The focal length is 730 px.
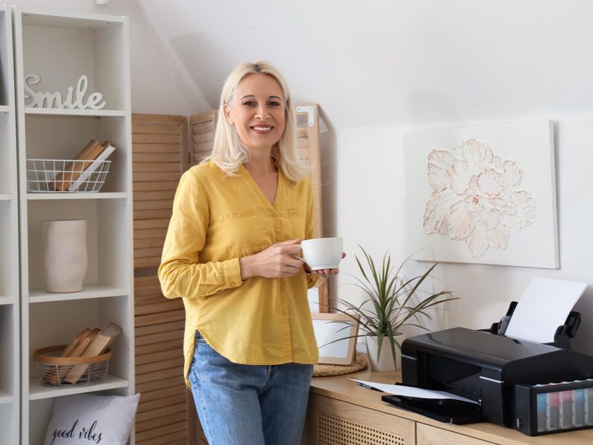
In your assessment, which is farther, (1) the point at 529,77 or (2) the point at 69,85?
(2) the point at 69,85

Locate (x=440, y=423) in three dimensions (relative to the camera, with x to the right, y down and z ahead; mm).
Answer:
(396, 552, 2014)

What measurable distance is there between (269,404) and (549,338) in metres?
0.84

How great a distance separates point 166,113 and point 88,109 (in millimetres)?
743

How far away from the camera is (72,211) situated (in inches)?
117

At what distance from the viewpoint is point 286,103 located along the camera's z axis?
7.14 ft

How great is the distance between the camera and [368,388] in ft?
7.84

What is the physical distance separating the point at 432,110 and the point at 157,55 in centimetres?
144

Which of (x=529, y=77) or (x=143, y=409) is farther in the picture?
(x=143, y=409)

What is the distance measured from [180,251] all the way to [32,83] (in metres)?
1.12

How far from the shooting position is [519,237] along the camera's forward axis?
7.76 ft

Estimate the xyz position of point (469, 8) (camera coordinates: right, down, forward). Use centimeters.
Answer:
(51, -64, 218)

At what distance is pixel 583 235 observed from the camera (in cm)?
221

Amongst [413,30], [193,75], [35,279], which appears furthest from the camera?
[193,75]

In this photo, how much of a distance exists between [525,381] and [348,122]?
137cm

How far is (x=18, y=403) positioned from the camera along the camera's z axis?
2.60 metres

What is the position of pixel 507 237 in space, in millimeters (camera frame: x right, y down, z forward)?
(692, 48, 2401)

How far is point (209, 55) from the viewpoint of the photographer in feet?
10.8

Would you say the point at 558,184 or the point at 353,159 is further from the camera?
the point at 353,159

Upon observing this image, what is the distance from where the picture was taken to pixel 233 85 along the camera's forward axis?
6.93 feet

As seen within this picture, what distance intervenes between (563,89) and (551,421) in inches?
38.0

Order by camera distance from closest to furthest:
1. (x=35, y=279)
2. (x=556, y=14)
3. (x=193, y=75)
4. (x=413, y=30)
(x=556, y=14), (x=413, y=30), (x=35, y=279), (x=193, y=75)

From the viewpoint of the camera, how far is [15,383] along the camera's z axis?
258 centimetres
